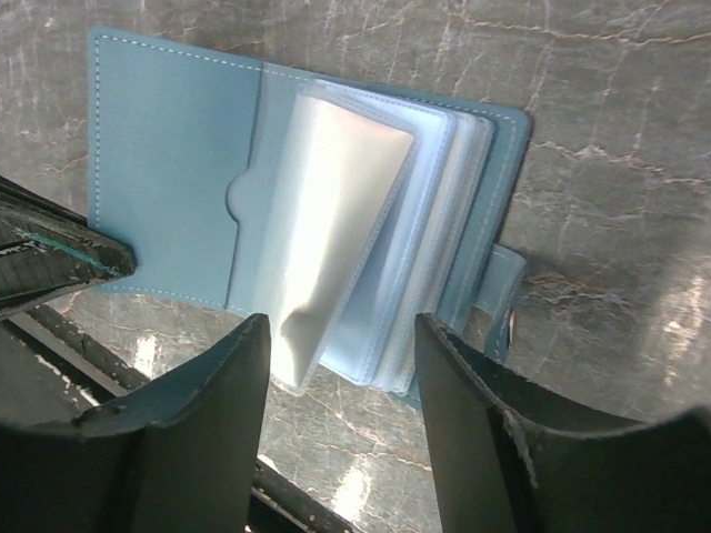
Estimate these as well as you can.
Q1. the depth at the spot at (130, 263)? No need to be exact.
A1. 19 centimeters

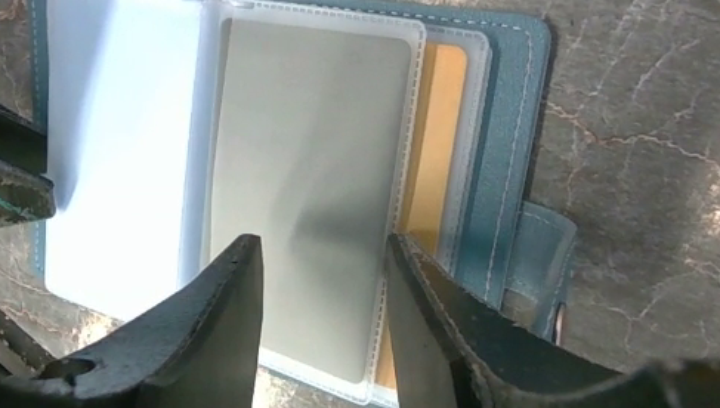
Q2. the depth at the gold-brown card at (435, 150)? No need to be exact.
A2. 15 centimeters

